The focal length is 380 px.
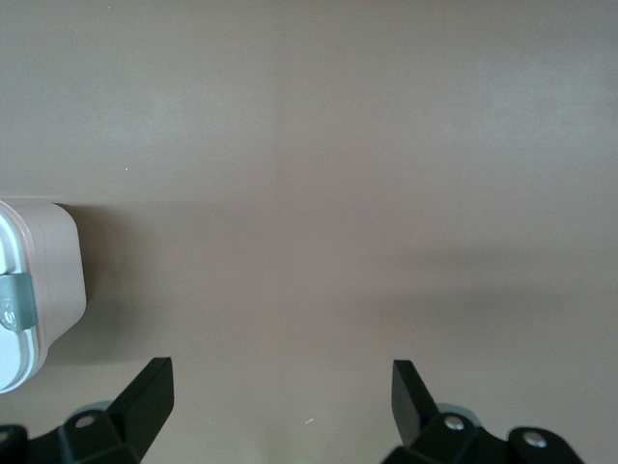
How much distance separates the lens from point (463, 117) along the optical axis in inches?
21.04

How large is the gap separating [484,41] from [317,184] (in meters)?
0.306

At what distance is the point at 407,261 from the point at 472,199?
132 millimetres

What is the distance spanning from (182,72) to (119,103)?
0.335 feet

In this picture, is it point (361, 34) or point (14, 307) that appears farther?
point (361, 34)

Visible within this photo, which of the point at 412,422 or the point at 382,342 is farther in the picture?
the point at 382,342

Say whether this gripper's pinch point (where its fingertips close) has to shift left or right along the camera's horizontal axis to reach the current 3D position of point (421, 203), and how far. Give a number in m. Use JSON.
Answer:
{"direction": "right", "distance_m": 0.174}

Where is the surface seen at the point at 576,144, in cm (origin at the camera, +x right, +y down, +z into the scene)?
(38.8, -13.0, 54.0)

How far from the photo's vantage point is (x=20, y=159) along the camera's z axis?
545mm

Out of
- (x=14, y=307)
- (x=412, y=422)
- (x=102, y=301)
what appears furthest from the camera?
(x=102, y=301)

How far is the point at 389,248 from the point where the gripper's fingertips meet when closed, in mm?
425

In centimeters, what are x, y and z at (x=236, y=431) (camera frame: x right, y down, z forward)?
(-12.6, 33.1, 62.0)

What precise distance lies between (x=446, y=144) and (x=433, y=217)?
108mm

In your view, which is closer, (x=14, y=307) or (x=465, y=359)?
(x=14, y=307)

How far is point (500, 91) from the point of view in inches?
20.79

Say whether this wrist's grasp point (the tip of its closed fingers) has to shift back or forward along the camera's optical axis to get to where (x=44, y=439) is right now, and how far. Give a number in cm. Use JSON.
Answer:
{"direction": "back", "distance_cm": 5.9}

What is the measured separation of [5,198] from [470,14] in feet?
2.376

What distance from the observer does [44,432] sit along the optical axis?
24.45 inches

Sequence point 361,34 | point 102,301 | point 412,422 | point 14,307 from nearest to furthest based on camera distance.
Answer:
point 412,422 → point 14,307 → point 361,34 → point 102,301

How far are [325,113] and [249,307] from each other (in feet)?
1.031

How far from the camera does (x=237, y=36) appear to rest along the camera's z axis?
517mm

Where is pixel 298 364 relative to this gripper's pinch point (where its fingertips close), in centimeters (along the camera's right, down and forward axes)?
(-1.0, 15.1, 43.5)

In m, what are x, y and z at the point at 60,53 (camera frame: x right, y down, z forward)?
(-0.353, -0.253, 0.520)

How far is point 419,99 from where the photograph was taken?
0.530m

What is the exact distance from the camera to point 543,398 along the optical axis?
0.607 m

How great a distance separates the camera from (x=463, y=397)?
607 millimetres

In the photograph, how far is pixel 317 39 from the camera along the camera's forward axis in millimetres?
517
